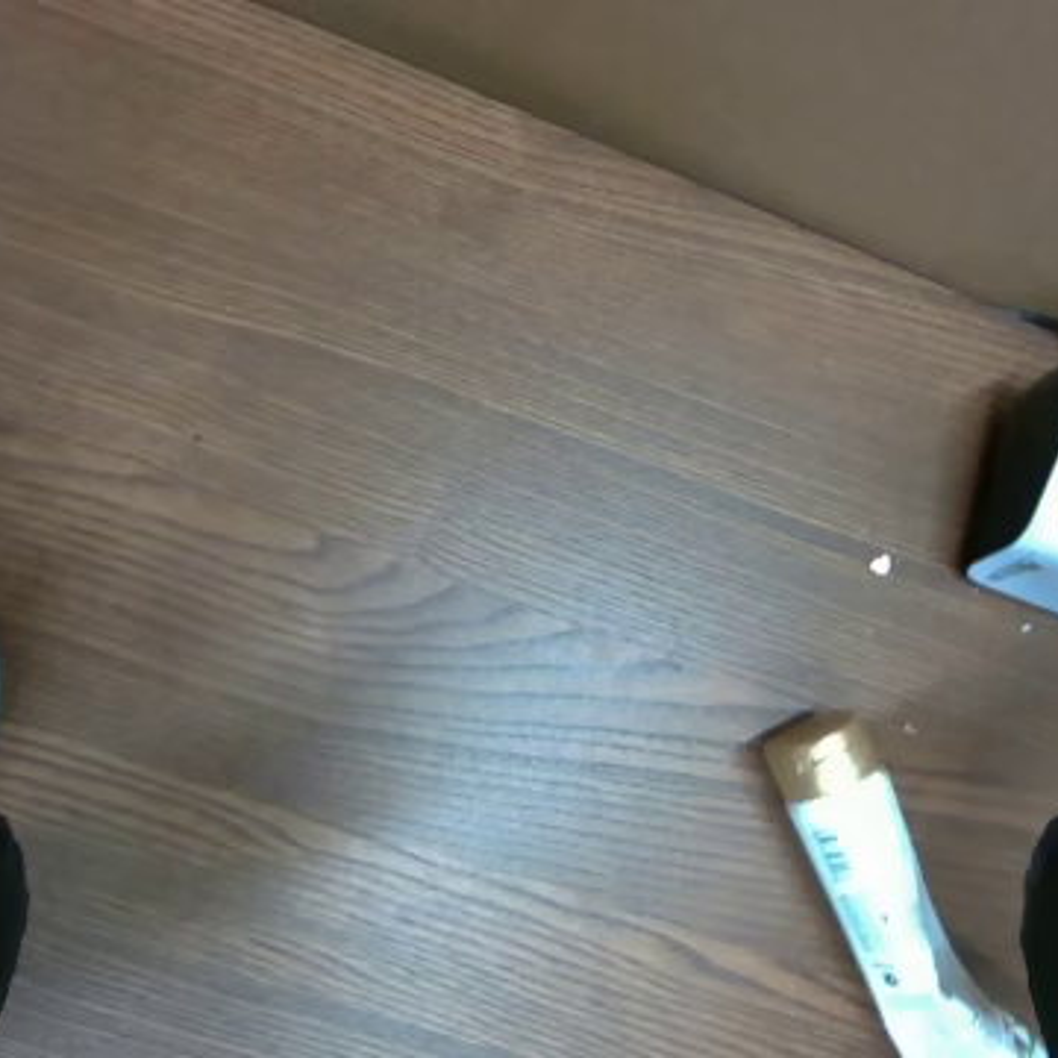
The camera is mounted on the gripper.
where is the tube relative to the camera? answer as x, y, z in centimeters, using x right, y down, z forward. (16.7, 17.5, 43.2)
